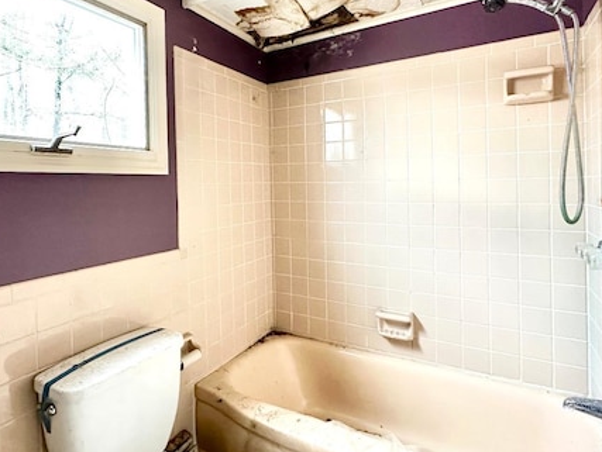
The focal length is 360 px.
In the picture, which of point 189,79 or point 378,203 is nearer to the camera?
point 189,79

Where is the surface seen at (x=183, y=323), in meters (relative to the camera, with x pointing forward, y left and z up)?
(1.61, 0.54, -0.44)

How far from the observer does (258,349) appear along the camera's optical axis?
2.10 m

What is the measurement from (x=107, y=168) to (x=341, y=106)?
53.2 inches

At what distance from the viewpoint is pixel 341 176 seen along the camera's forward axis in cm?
213

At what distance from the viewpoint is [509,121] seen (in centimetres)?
178

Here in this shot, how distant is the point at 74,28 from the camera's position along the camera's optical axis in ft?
3.80

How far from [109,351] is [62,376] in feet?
0.53

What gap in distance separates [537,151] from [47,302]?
2055mm

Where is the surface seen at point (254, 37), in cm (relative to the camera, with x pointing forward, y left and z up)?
(202, 28, 110)

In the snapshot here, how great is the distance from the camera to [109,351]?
1.17 metres

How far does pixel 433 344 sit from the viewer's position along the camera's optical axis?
202 centimetres

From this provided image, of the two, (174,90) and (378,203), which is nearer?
(174,90)

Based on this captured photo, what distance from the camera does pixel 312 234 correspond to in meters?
2.24

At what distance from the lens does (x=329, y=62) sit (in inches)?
81.8

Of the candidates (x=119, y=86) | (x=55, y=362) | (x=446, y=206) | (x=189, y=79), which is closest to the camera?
(x=55, y=362)

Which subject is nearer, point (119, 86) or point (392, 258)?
point (119, 86)

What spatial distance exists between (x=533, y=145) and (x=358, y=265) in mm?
1000

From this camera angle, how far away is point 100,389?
103 centimetres

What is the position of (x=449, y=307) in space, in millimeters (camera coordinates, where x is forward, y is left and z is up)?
(1973, -728, -404)

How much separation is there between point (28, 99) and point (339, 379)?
79.0 inches

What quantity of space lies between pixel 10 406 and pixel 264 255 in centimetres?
145

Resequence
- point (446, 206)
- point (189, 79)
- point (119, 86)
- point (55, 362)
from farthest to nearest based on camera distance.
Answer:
point (446, 206) > point (189, 79) > point (119, 86) > point (55, 362)
